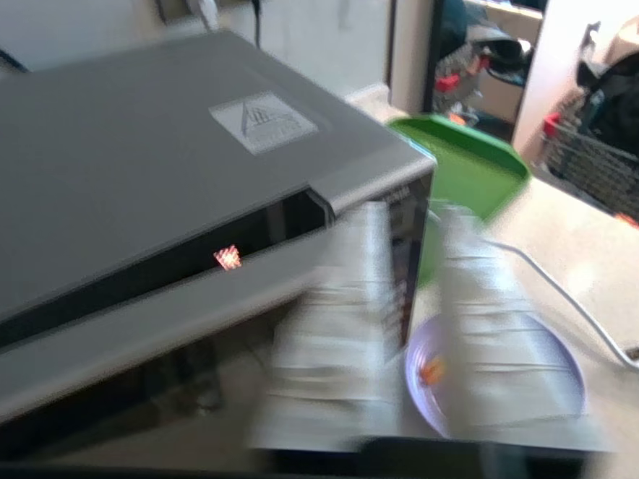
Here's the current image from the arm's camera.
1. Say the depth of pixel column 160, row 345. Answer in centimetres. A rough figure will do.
Approximately 22 centimetres.
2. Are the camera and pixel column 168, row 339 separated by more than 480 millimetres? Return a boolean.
False
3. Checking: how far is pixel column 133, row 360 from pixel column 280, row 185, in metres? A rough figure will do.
Approximately 0.14 metres.
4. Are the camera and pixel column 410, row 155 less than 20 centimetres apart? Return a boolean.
False
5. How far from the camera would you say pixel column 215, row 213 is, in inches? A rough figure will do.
Approximately 11 inches.
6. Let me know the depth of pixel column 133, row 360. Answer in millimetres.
Approximately 221 millimetres.
